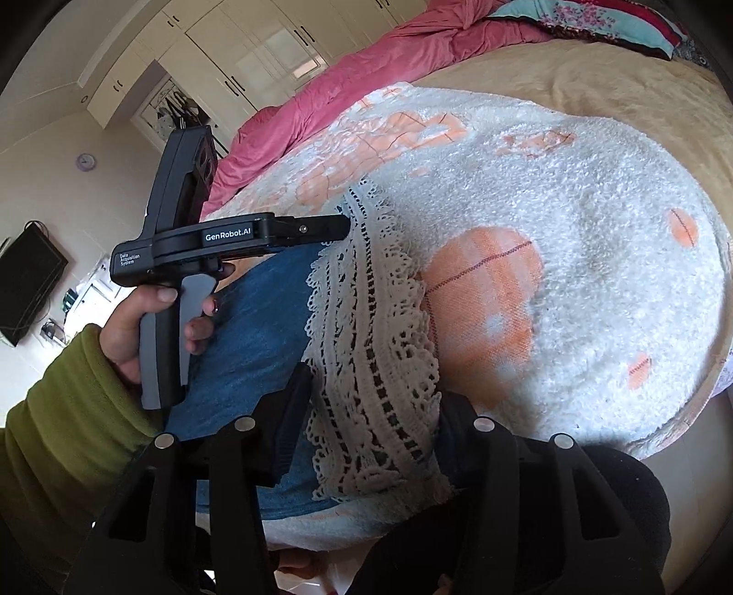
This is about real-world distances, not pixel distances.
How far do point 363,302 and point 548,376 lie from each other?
89 mm

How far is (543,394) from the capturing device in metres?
0.09

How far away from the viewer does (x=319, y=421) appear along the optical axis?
0.11 meters

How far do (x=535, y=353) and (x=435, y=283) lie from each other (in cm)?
5.7

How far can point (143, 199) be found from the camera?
6.755 feet

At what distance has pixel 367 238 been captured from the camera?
0.16 meters

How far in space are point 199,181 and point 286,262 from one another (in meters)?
0.10

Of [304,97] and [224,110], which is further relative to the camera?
[224,110]

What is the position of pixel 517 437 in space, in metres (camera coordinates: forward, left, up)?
(0.072, -0.049, -0.043)

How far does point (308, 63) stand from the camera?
6.053 ft

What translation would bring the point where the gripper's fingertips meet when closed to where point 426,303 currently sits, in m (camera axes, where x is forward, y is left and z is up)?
(0.000, -0.028, 0.035)

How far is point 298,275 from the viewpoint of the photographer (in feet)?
0.67

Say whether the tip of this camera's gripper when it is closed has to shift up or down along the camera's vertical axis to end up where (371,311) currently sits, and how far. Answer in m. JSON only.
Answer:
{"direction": "up", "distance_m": 0.032}

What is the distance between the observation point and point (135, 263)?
0.401 feet

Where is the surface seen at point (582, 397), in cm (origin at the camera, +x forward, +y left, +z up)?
(7.8, -8.3, -3.6)

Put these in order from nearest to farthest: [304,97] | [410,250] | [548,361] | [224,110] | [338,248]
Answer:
[548,361] → [410,250] → [338,248] → [304,97] → [224,110]

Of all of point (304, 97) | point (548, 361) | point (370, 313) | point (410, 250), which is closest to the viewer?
point (548, 361)

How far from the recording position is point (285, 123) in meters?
0.71

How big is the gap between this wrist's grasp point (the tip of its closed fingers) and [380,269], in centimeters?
5.4

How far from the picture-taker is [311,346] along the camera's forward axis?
14.1cm

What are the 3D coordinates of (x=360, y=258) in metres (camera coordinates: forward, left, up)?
(0.155, 0.002, 0.024)

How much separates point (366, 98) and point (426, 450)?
2.364 feet

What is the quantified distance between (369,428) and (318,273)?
0.11m

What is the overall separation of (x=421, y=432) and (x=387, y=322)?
0.05 metres

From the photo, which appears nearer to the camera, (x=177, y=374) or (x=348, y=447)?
(x=348, y=447)

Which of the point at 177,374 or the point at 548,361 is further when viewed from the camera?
the point at 177,374

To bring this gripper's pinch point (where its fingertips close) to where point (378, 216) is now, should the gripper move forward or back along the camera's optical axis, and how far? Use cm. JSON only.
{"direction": "forward", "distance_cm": 4.3}
